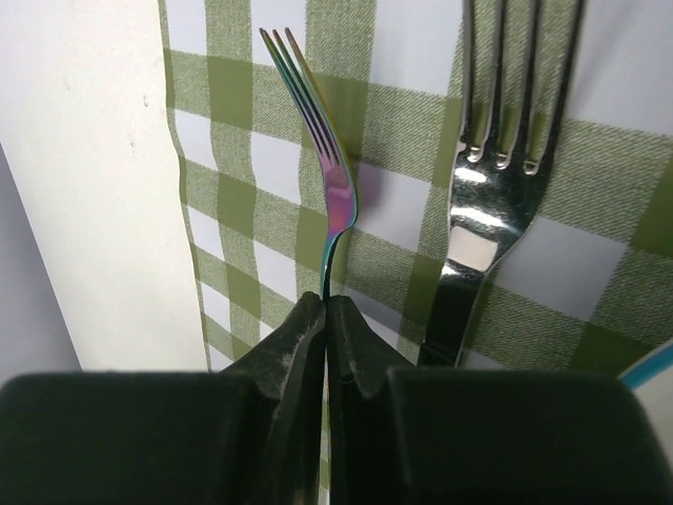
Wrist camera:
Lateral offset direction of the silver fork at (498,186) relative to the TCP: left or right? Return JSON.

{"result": "right"}

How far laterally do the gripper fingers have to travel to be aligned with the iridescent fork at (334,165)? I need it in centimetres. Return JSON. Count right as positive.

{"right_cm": 0.3}

